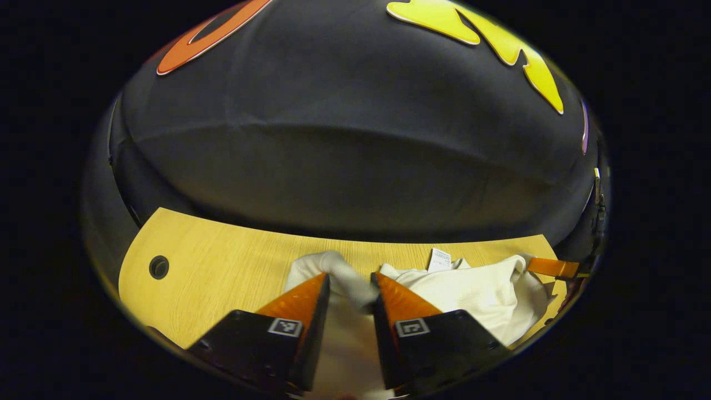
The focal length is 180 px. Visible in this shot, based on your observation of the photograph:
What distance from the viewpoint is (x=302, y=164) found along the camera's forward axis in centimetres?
22.1

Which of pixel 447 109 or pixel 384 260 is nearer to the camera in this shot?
pixel 447 109

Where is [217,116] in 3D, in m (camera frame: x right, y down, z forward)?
(-0.166, -0.119, 0.141)

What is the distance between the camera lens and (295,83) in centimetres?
13.2

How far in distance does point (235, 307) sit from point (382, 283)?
9.53 inches

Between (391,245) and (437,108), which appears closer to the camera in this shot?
(437,108)

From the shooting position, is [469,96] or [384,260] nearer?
[469,96]

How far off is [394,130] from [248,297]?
0.34m

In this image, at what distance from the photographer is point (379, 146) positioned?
0.668 feet

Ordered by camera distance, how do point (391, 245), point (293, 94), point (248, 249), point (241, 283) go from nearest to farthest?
point (293, 94) → point (241, 283) → point (248, 249) → point (391, 245)

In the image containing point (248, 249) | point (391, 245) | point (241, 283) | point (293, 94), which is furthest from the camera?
point (391, 245)

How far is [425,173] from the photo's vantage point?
23.7cm

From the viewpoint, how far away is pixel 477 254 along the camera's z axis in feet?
1.17

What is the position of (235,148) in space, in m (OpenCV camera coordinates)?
(-0.160, -0.083, 0.190)

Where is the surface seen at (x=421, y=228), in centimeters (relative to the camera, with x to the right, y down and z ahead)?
(13.2, 5.7, 33.2)

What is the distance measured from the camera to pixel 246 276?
237mm

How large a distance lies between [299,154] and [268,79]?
0.12 metres

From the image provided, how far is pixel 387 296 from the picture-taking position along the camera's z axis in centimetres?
10.2

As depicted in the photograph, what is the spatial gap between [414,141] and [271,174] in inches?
7.76

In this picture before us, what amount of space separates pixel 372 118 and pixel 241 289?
33.7cm

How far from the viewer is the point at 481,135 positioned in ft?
0.61

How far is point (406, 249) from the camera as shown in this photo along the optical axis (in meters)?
0.34

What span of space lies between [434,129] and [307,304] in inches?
9.15
